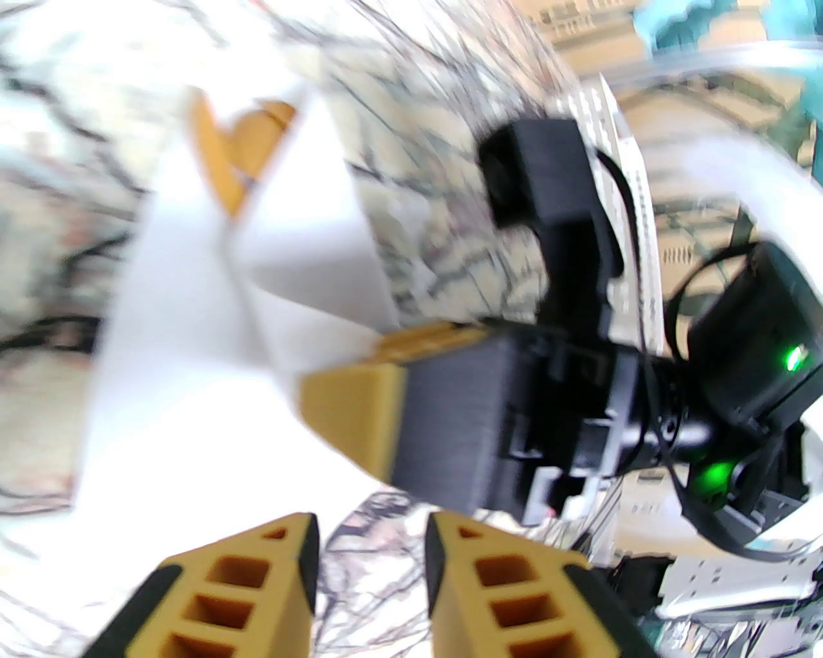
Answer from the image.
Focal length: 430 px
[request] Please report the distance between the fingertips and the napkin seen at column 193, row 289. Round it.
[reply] Roughly 0.10 m.
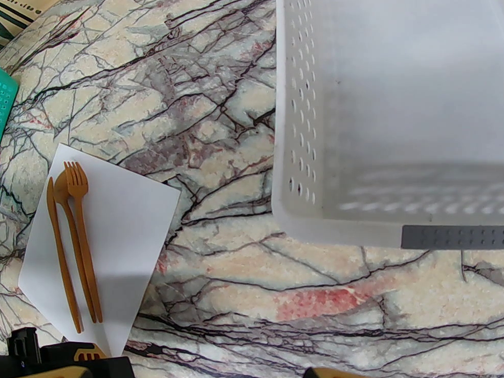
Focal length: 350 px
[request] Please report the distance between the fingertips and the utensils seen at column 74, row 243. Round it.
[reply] Roughly 0.29 m.
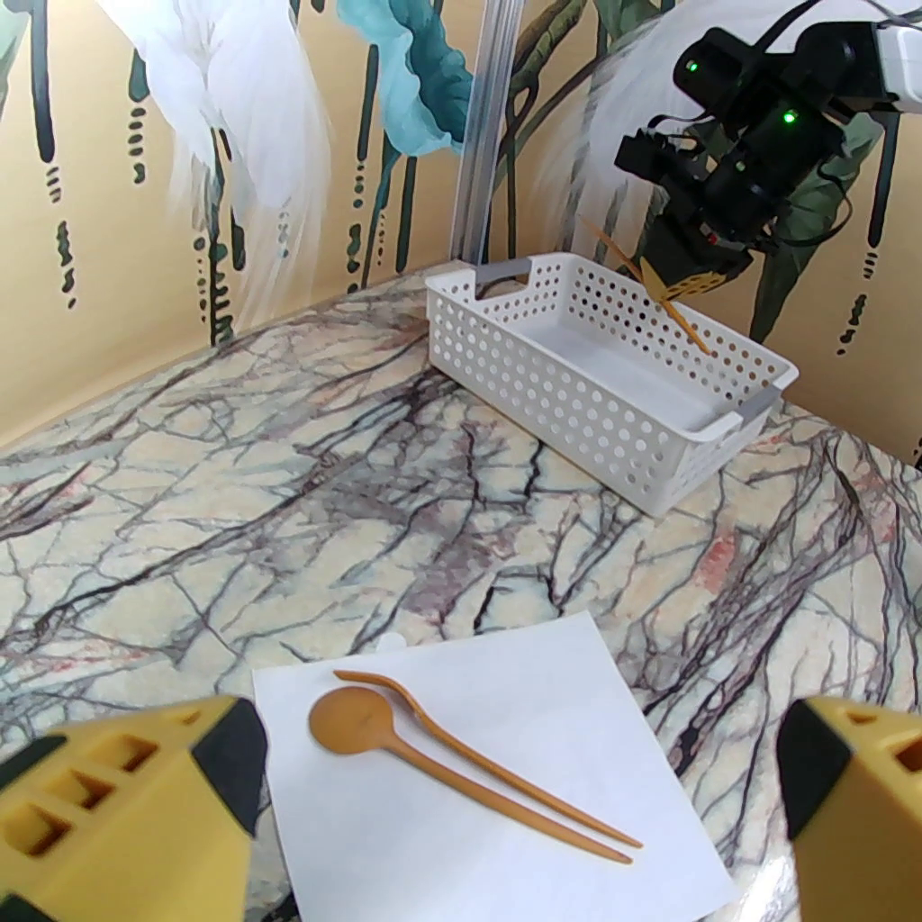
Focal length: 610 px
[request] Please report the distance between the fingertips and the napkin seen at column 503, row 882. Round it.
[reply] Roughly 0.20 m.
